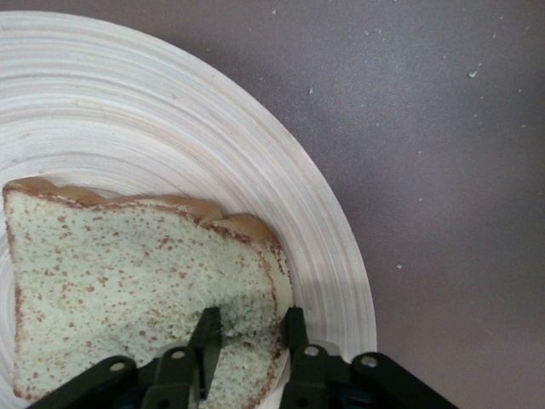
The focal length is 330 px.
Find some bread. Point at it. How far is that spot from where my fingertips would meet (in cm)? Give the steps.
Where the fingertips would meet: at (252, 325), depth ≈ 16.4 cm
Bread: at (117, 276), depth ≈ 15.5 cm
Ahead = object depth - fingertip depth = 15.5 - 16.4 = -0.9 cm
Right of the fingertips ≈ -6.3 cm
Down from the fingertips ≈ -2.6 cm
Distance = √(ahead² + right² + down²) = √((-0.9)² + (-6.3)² + (-2.6)²) = 6.9 cm
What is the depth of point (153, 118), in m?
0.15
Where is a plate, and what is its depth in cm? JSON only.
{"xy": [111, 111], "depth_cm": 14.8}
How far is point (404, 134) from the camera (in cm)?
17.2
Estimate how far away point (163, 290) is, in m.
0.15
